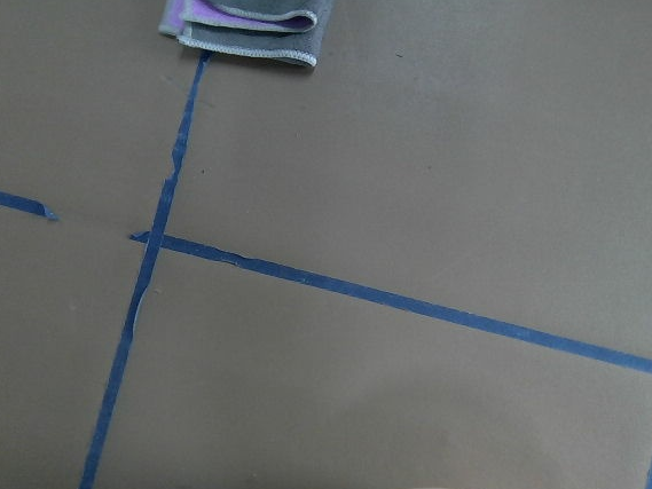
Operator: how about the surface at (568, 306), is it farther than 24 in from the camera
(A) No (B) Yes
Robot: (A) No
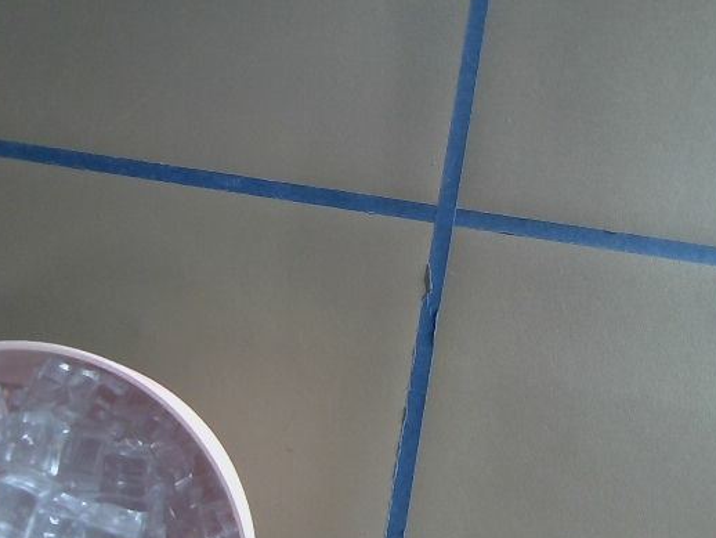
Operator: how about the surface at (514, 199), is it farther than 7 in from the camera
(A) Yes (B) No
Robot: (A) Yes
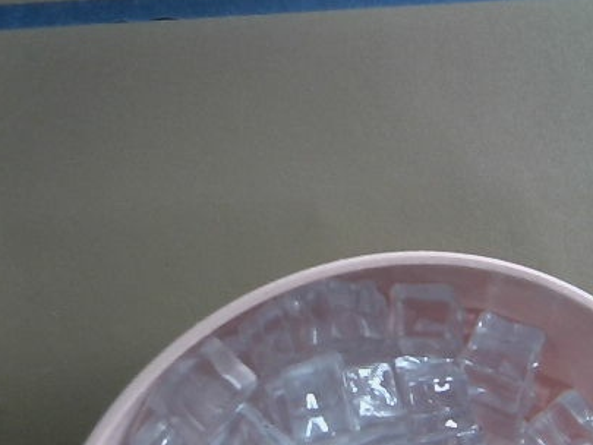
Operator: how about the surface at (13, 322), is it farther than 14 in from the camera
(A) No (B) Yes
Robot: (A) No
